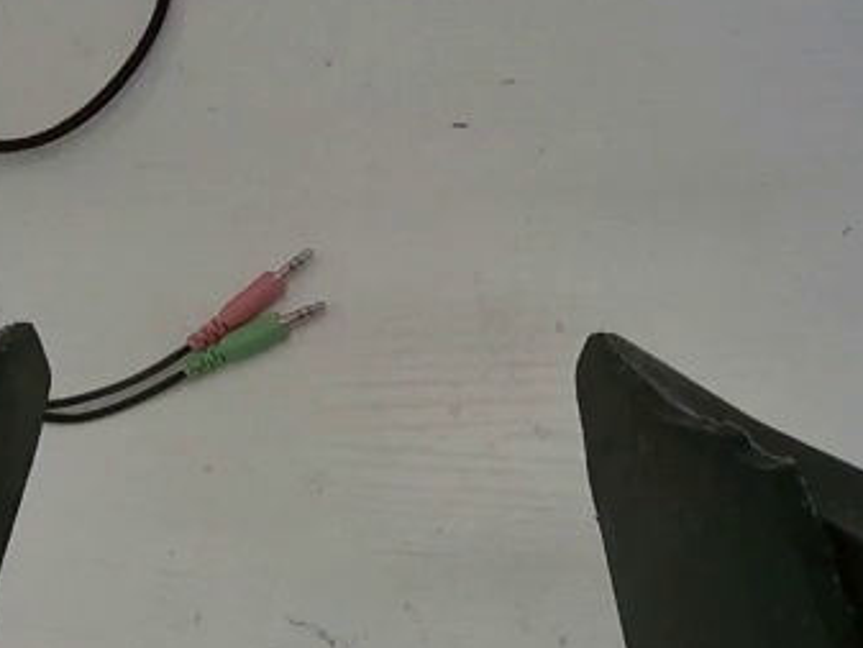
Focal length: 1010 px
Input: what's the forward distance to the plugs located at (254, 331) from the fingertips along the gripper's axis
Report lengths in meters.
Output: 0.096 meters
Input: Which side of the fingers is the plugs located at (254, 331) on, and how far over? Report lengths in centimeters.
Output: left: 2.5 centimeters
